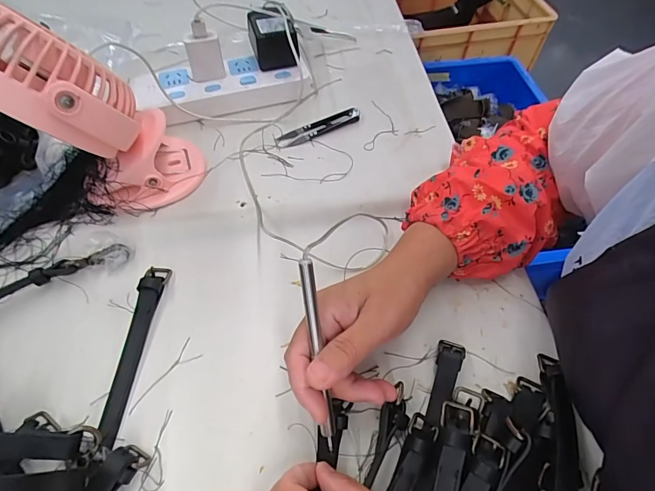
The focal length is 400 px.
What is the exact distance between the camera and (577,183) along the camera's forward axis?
30.3 cm

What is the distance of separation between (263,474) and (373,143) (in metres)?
0.34

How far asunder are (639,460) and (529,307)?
17.0 cm

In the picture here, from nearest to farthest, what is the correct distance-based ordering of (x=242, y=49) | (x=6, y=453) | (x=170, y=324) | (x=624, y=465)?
(x=624, y=465)
(x=6, y=453)
(x=170, y=324)
(x=242, y=49)

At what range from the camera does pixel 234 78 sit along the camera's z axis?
47.0 centimetres

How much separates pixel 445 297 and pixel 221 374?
202 millimetres

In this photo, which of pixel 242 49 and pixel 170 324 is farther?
pixel 242 49

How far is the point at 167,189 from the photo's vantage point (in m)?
0.40

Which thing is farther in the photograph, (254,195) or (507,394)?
(254,195)

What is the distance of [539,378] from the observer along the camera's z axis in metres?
0.32

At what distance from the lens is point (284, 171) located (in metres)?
0.43

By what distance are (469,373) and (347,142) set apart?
27.0 cm

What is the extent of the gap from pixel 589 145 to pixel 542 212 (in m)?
0.06

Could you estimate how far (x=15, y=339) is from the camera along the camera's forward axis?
33.5 cm

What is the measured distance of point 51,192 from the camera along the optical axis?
1.299ft

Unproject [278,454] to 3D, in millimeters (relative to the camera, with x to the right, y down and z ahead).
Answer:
(-36, 153, 295)

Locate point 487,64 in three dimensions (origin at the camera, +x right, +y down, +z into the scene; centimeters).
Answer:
(41.4, -46.9, 104.4)

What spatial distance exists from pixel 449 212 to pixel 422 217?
21 millimetres

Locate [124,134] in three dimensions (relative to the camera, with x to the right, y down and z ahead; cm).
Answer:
(-16.2, -8.9, 32.1)

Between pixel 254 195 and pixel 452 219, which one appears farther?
pixel 254 195

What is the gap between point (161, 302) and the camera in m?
0.35

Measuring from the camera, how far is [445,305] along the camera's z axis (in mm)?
355

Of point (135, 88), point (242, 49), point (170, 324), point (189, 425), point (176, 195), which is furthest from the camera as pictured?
point (242, 49)
